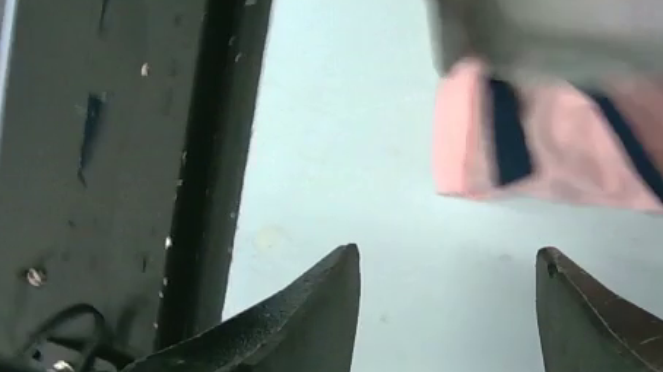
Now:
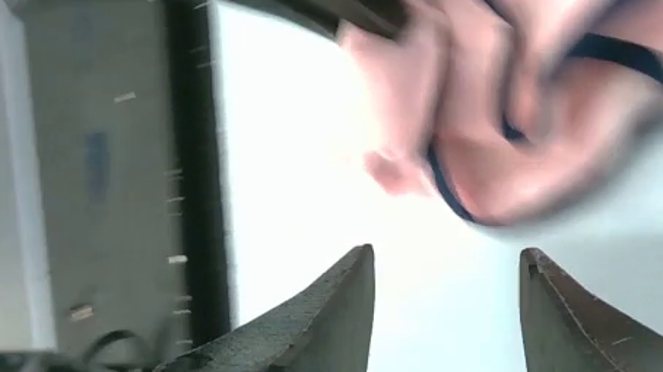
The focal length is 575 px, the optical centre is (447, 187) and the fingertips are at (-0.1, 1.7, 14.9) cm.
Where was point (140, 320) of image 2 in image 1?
[103, 296]
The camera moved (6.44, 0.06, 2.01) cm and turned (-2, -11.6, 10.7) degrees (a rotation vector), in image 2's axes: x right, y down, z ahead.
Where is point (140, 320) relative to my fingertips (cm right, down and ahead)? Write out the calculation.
Match in image 1: (103, 296)
Lens distortion: small
Corrected for the turn = (103, 296) rotated by (2, 11.6, -10.7) degrees = (268, 313)
Disparity in x = 268 − 140 = 128 px
Pixels from centre = 268 − 447 = -179 px
Depth = (focal length × move right − pixels from centre × move ahead) / disparity = (575 × 6.44 − (-179) × 2.01) / 128 = (3703 − (-359.79)) / 128 = 4062.79 / 128 = 31.7 cm
Right of the camera ≈ -17.1 cm
Down from the camera ≈ 7.5 cm
From the fingertips = (right, down, depth) − fingertips = (-17.1, 7.5, 31.7) − (-0.1, 1.7, 14.9) = (-17.0, 5.8, 16.8) cm
If I closed now, would that point be between the fingertips? no
